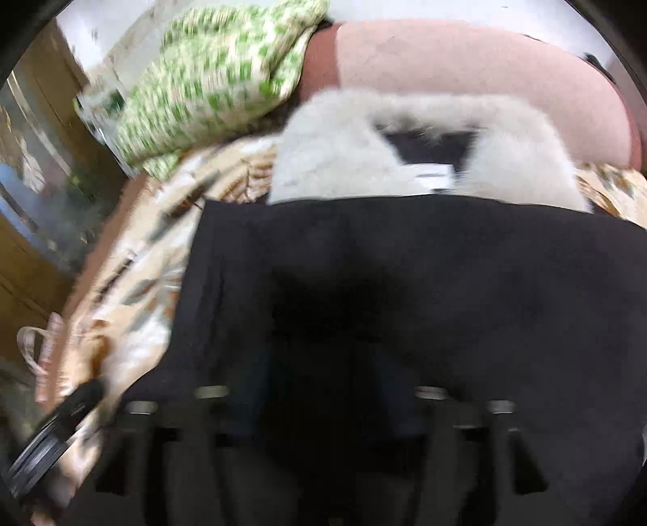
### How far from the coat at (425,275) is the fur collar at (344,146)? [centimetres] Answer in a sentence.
Taking depth into account, the fur collar at (344,146) and the coat at (425,275) are 14.7 centimetres apart.

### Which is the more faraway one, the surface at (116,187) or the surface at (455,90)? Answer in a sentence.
Of the surface at (116,187) and the surface at (455,90), the more remote from the camera is the surface at (116,187).

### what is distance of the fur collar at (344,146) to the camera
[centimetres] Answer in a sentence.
The distance between the lens and the fur collar at (344,146) is 20.2 centimetres.

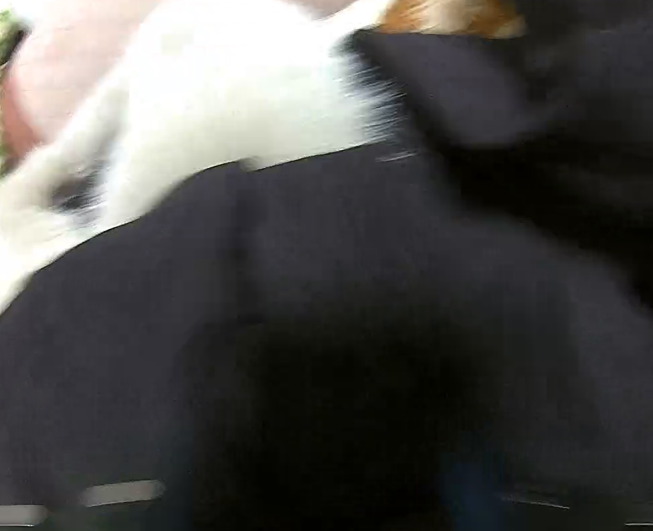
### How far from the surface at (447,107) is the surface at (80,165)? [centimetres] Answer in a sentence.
Taking depth into account, the surface at (80,165) and the surface at (447,107) are 27.3 centimetres apart.

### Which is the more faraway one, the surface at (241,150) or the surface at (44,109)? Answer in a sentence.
Of the surface at (241,150) and the surface at (44,109), the more remote from the camera is the surface at (44,109).

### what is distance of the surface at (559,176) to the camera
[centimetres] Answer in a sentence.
The distance between the lens and the surface at (559,176) is 9.6 centimetres.

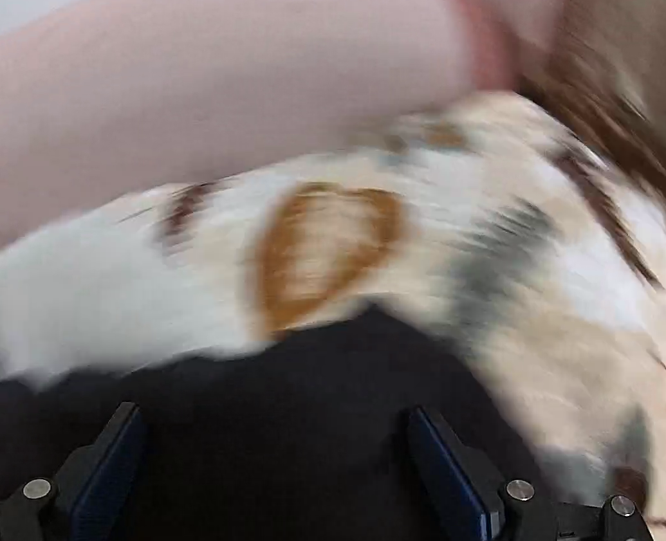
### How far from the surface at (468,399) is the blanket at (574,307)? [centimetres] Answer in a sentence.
Taking depth into account, the blanket at (574,307) and the surface at (468,399) are 16.0 centimetres apart.

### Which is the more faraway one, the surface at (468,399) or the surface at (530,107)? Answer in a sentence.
Of the surface at (468,399) and the surface at (530,107), the more remote from the camera is the surface at (530,107).

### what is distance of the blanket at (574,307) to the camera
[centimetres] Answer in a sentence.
The distance between the lens and the blanket at (574,307) is 22.9 centimetres.

